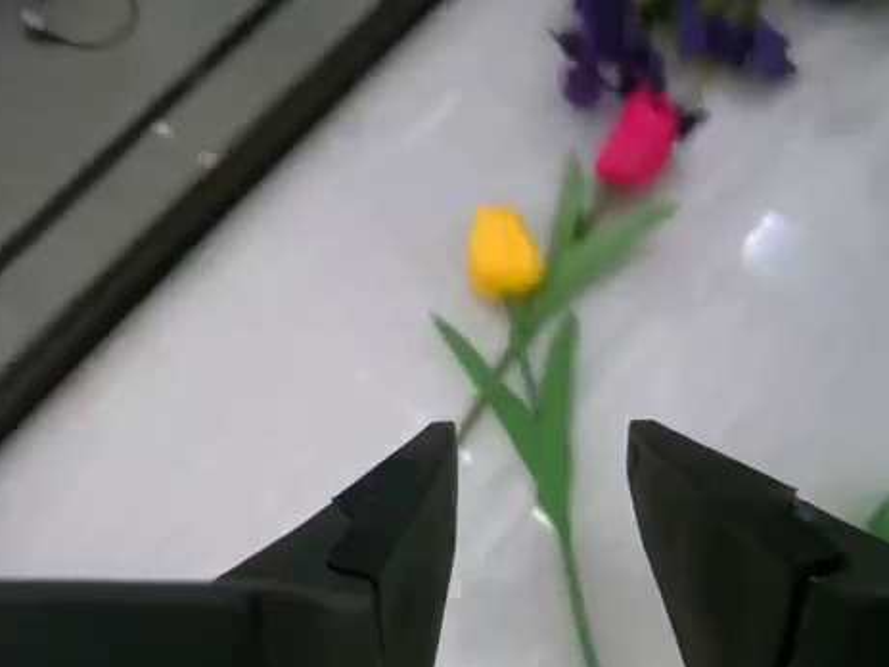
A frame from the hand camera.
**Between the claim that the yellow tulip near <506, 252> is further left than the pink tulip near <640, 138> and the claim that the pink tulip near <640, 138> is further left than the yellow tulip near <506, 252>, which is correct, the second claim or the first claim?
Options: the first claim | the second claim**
the first claim

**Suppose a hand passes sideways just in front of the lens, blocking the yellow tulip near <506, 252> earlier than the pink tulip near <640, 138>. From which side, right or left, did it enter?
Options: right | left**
left

